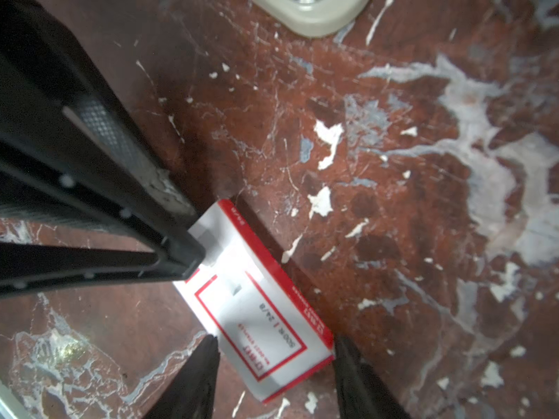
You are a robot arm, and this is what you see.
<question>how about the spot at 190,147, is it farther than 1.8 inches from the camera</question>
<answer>Yep.</answer>
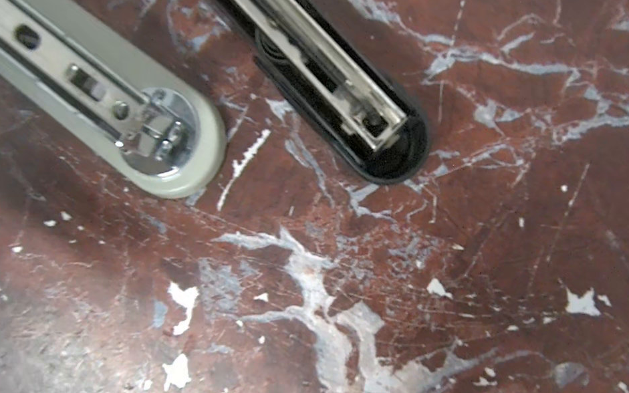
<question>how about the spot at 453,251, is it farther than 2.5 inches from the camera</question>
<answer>Yep.</answer>
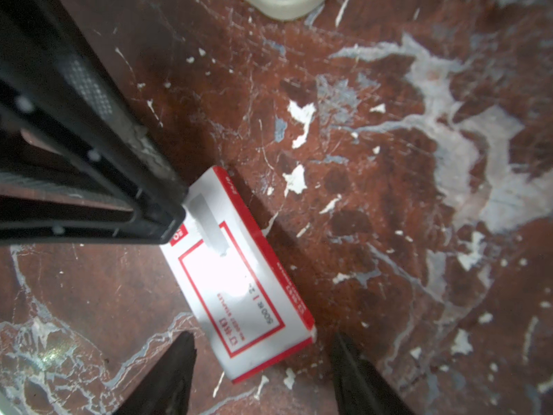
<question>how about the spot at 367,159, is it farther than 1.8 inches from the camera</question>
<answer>Yep.</answer>
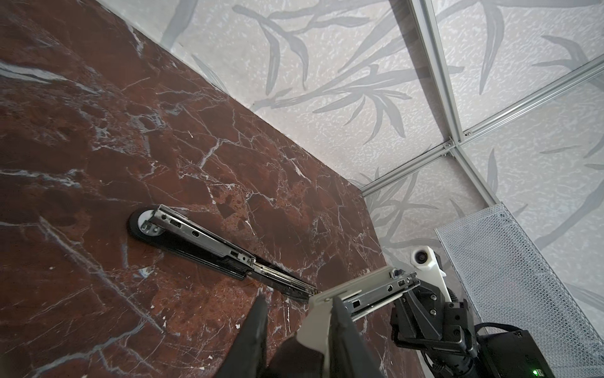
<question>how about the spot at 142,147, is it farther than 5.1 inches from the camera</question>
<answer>Yep.</answer>
